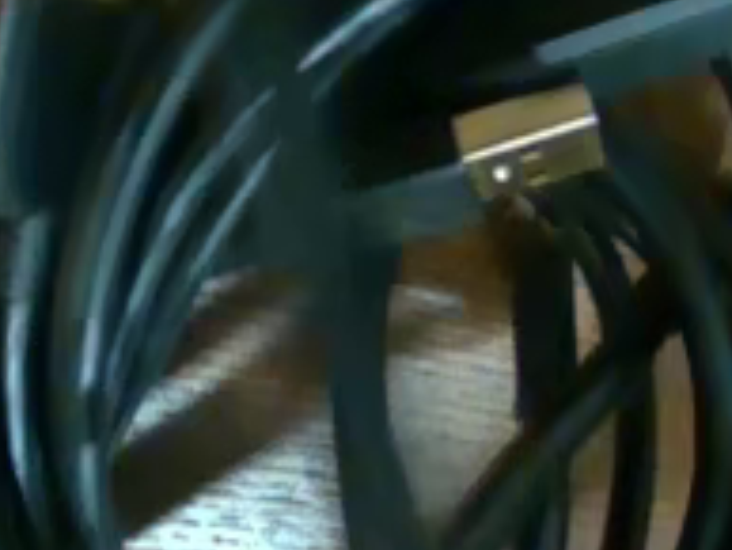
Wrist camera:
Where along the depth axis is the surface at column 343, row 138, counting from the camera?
~112 millimetres

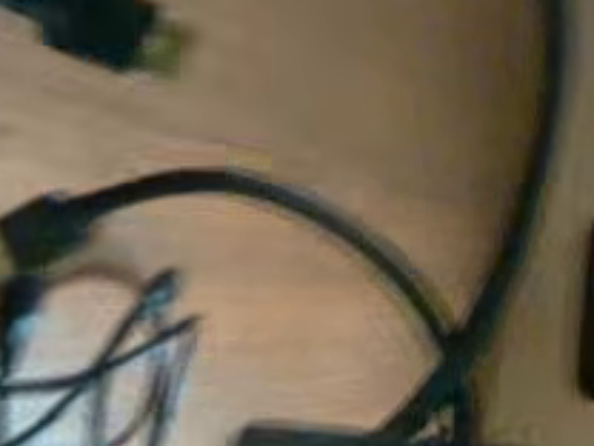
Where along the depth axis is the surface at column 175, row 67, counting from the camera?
~461 millimetres

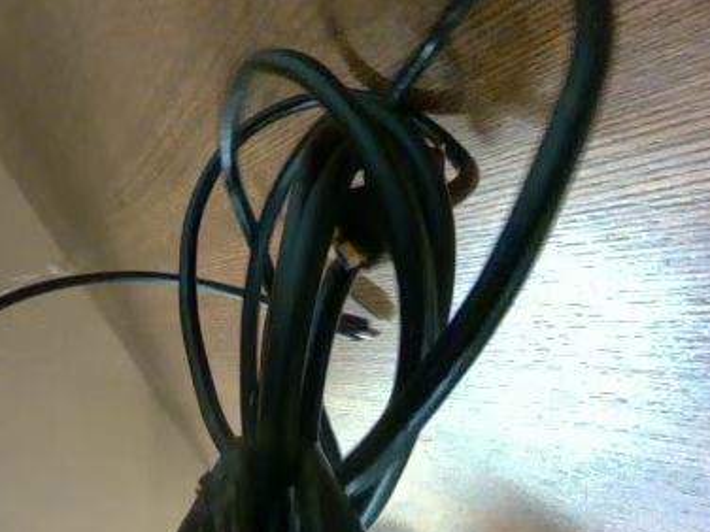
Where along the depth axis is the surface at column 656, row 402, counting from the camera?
~199 millimetres

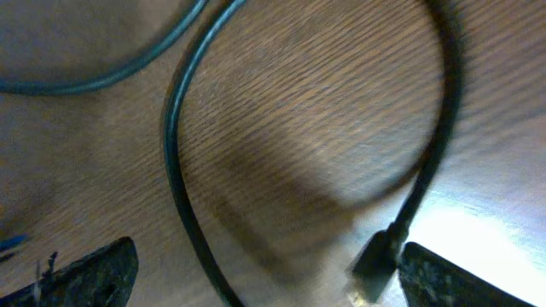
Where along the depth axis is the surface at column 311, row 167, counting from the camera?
~118 millimetres

